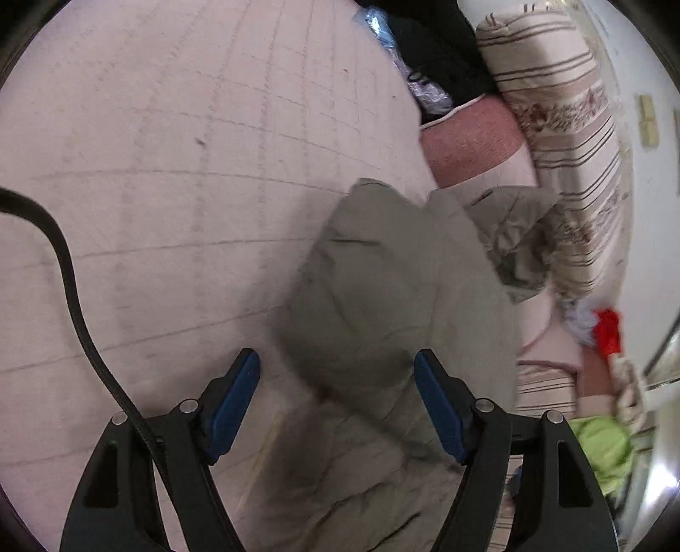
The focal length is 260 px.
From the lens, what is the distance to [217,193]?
10.1 cm

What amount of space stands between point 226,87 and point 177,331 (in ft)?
0.420

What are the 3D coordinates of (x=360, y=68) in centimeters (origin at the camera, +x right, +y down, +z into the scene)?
(2.5, -24.2, 21.9)

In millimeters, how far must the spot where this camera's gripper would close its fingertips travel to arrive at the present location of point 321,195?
93

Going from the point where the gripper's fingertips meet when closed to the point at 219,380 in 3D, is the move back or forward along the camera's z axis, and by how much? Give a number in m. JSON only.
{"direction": "back", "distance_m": 0.050}

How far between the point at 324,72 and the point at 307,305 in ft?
0.659

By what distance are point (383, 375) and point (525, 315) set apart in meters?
0.700

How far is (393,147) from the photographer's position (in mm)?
257

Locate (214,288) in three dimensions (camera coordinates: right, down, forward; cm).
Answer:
(-5.0, 0.2, 9.6)

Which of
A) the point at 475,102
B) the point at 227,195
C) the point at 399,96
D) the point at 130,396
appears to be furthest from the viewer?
the point at 475,102

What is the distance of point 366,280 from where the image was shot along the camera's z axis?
4.85 inches

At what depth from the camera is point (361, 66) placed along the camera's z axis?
221 mm

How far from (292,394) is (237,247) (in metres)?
0.075

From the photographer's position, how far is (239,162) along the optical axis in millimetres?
111

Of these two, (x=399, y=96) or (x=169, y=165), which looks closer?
(x=169, y=165)

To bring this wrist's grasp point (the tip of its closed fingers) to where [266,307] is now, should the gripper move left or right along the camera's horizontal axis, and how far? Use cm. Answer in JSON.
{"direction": "left", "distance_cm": 3.3}

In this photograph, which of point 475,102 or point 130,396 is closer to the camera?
point 130,396

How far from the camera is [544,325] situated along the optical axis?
66.6 cm

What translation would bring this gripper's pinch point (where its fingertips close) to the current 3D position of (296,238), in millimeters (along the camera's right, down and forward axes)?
(-22, -58, 4)

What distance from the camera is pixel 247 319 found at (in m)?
0.107

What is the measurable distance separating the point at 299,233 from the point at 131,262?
0.288 ft

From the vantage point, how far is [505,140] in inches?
13.75

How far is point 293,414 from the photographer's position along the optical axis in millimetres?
118

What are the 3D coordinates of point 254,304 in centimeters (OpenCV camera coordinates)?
(-3.7, 1.0, 11.0)

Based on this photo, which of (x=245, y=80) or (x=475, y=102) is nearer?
(x=245, y=80)

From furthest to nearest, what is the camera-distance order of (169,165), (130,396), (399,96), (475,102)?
(475,102)
(399,96)
(169,165)
(130,396)

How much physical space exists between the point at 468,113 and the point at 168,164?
1.582 ft
